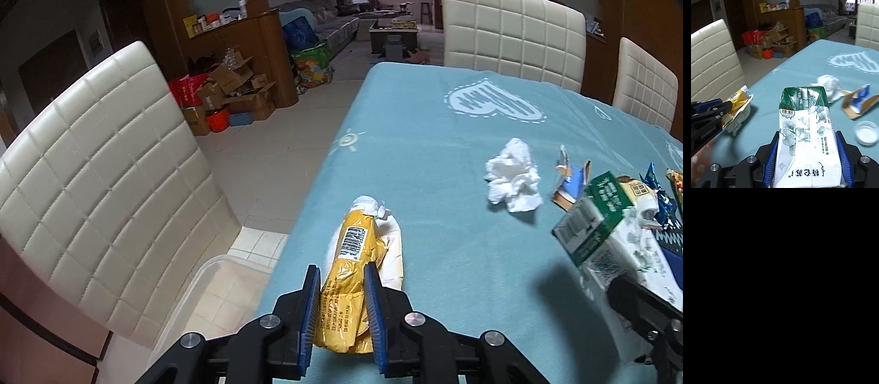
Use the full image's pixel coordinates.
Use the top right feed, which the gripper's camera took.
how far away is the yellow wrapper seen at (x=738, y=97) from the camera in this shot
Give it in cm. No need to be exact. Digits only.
23
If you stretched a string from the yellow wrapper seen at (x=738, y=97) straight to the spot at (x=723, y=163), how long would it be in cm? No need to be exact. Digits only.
12
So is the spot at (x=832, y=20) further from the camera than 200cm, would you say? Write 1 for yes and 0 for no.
1
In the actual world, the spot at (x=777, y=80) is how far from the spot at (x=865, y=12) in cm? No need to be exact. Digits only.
50
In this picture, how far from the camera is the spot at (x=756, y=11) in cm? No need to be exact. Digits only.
216
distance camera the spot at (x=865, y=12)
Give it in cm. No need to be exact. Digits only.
41
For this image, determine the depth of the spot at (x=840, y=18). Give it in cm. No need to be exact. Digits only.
342
